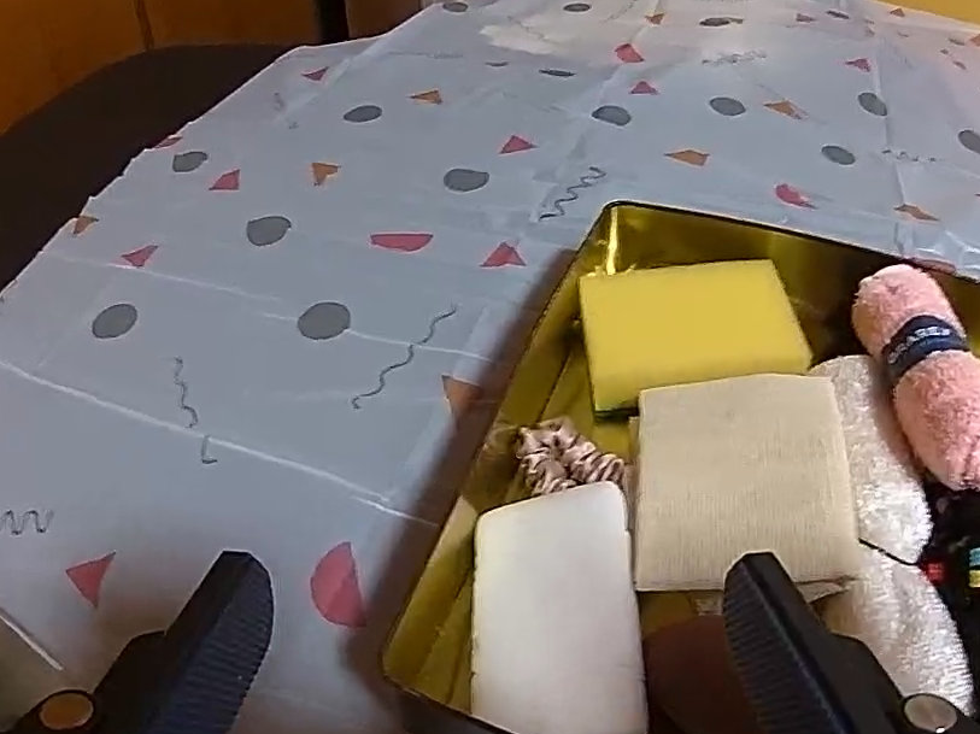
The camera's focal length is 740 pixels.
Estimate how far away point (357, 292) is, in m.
0.416
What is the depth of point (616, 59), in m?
0.628
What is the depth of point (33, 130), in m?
0.627
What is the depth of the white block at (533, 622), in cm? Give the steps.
Physical size ≈ 5.9 cm
Endpoints: (471, 628), (638, 613)
Apparent size = √((638 - 471)² + (628 - 613)²) = 168 px
Depth = focal length × physical size / apparent size = 740 × 5.9 / 168 = 26.0 cm
